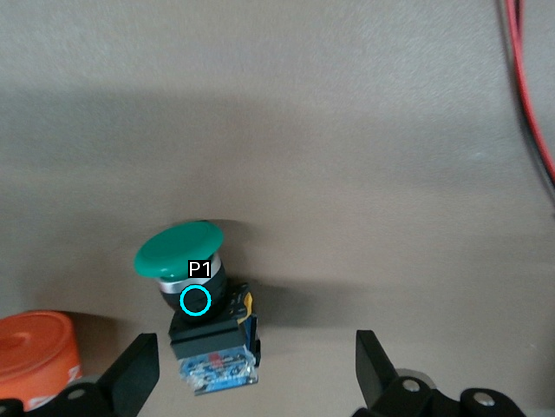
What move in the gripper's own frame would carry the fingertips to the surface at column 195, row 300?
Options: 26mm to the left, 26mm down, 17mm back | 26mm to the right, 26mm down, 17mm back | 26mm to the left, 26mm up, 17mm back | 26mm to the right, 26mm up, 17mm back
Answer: 26mm to the left, 26mm up, 17mm back
